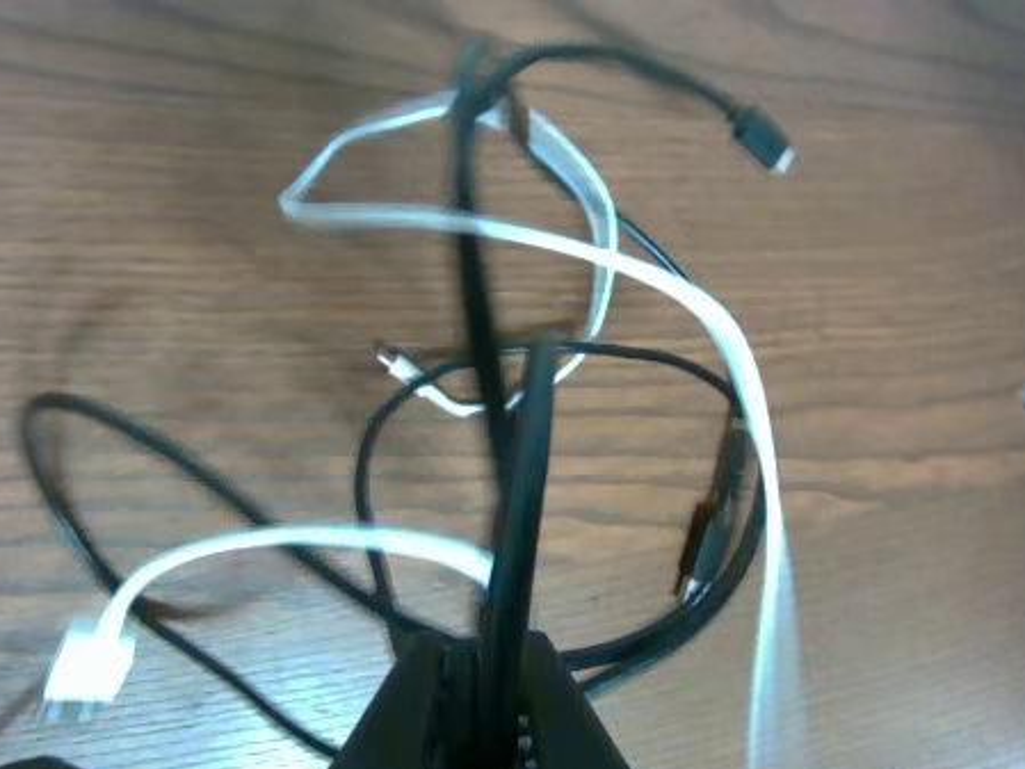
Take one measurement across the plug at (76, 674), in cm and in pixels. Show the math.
Real size ≈ 2.3 cm
Edge pixels: (54, 665), (117, 692)
Size in pixels = √((117 − 54)² + (692 − 665)²) = 69 px
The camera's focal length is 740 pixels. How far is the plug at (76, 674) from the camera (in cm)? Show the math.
Depth = focal length × real size ÷ size in pixels = 740 × 2.3 ÷ 69 = 24.7 cm
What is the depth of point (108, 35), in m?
0.261
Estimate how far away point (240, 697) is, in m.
0.270
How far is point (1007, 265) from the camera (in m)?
0.394
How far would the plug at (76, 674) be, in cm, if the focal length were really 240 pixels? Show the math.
Depth = focal length × real size ÷ size in pixels = 240 × 2.3 ÷ 69 = 8.0 cm
